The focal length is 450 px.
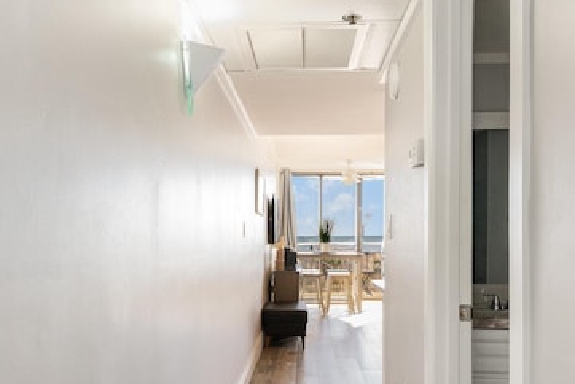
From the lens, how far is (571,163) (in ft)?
2.51

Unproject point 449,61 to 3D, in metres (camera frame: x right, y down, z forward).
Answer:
(0.55, -0.43, 1.58)

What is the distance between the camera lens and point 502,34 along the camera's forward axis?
2.23 m

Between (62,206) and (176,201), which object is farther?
(176,201)

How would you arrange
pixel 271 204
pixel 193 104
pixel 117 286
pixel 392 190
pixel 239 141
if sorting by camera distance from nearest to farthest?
pixel 117 286 < pixel 193 104 < pixel 392 190 < pixel 239 141 < pixel 271 204

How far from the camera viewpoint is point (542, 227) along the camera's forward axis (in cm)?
84

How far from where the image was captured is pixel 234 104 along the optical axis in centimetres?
306

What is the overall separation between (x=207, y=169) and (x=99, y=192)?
1.22 meters

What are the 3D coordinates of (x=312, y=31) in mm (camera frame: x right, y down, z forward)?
(116, -740, 2187)

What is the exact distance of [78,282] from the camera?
2.97ft

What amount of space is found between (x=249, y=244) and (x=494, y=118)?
7.80 feet

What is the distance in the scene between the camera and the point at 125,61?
1.17m

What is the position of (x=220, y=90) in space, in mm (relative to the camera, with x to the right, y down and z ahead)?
(-373, -554, 2563)

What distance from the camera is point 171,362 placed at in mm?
1496

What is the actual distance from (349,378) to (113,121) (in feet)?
10.3

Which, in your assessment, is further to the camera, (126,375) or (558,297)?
(126,375)

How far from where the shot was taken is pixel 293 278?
5.15 meters

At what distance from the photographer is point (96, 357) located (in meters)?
0.97

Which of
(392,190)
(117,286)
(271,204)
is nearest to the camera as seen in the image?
(117,286)

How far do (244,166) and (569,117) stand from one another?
9.64ft

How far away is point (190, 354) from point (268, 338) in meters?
3.12

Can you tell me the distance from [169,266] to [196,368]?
1.93 feet

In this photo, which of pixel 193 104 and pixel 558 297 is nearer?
pixel 558 297
